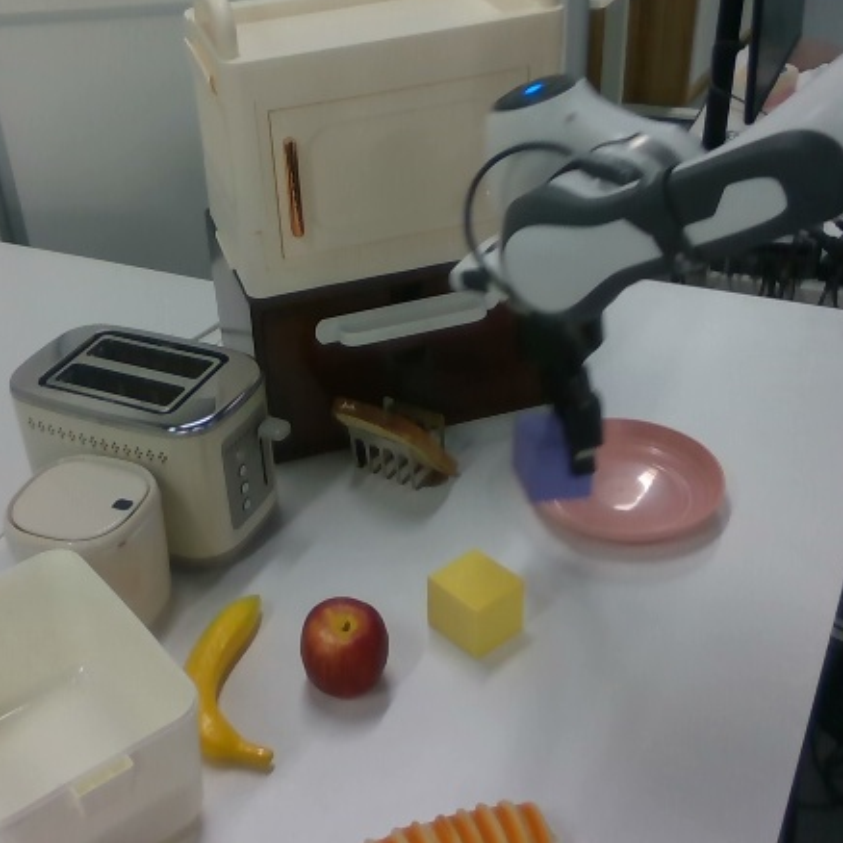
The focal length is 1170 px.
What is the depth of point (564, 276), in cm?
80.9
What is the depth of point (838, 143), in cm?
67.4
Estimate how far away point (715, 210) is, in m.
0.724
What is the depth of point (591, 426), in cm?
100.4
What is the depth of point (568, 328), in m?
0.985
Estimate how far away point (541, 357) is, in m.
1.005
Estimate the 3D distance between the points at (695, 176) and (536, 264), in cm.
13.1
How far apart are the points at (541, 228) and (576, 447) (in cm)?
27.7
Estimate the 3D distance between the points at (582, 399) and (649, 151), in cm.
23.2
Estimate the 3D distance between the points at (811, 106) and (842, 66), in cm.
3.1
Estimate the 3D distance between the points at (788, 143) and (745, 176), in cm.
3.0
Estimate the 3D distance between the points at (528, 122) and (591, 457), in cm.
32.4
